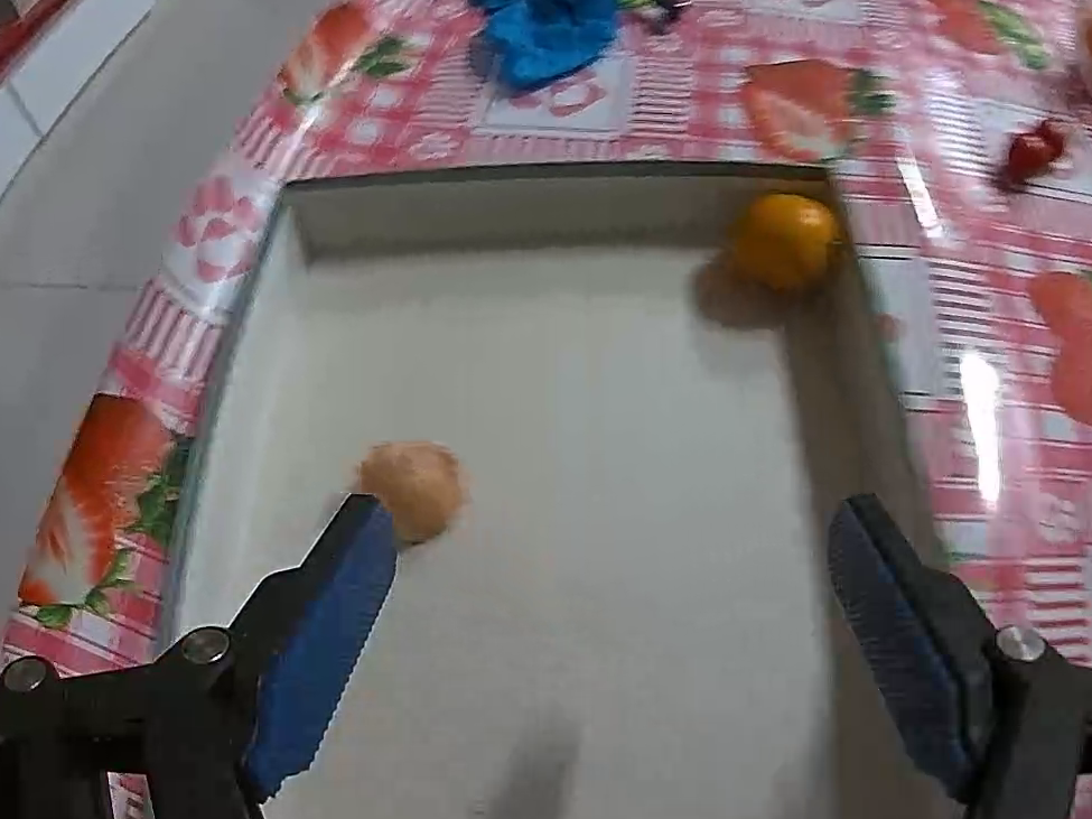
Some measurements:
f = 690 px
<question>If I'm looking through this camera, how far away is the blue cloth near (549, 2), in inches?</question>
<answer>Estimated at 13.4 in.</answer>
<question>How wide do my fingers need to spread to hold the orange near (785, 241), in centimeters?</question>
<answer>Close to 3.3 cm.</answer>
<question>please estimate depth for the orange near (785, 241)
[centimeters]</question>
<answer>Depth: 22.0 cm.</answer>
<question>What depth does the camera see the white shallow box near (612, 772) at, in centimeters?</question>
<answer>Somewhere near 15.6 cm.</answer>
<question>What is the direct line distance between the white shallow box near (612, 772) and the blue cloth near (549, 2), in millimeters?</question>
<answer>Estimated: 348 mm.</answer>
